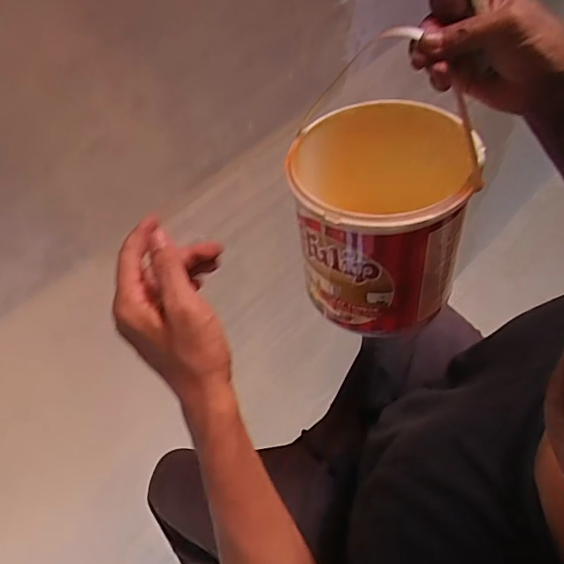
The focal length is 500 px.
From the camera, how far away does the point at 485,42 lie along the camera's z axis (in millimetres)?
364

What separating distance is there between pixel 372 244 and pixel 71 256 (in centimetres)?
42.2

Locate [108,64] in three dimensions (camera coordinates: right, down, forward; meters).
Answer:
(-0.216, -0.270, 0.625)

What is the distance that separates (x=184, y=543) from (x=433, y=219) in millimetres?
574

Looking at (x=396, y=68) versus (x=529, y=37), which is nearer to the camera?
(x=529, y=37)

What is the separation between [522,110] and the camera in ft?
1.308

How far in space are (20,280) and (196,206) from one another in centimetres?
28.8

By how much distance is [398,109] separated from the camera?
0.530 metres

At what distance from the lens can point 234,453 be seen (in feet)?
1.170

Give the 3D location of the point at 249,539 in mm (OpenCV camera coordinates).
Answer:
(-23, 186, 362)

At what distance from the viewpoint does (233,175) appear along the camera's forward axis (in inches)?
32.07

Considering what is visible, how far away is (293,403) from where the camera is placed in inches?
66.10

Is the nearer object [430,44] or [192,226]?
[430,44]

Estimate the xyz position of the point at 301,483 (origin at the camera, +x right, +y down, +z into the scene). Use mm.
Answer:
(25, 251, 622)

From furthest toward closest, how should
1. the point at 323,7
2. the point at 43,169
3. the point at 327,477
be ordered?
the point at 323,7 → the point at 327,477 → the point at 43,169

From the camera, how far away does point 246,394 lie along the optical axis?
147.9 cm

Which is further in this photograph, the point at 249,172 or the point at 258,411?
the point at 258,411

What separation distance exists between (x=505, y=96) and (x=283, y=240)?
2.460ft

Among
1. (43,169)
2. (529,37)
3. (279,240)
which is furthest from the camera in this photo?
(279,240)

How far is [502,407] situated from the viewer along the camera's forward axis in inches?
10.86

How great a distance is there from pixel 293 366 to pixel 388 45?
0.981 m

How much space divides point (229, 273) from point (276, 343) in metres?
0.441

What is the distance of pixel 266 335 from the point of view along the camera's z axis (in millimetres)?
1363
